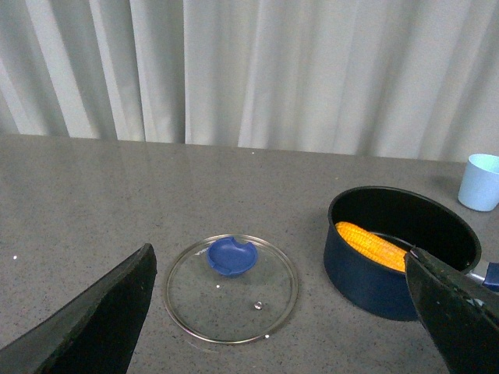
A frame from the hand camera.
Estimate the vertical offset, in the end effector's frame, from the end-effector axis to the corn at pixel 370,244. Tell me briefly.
Go 183 mm down.
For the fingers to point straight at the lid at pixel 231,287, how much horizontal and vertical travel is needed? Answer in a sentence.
Lining up the fingers on the lid at pixel 231,287 means moving them 30 mm to the left and 231 mm down.
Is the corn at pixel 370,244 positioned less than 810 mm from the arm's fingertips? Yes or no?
yes
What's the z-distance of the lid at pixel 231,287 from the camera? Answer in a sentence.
The camera's distance to the lid at pixel 231,287 comes out to 390 mm.
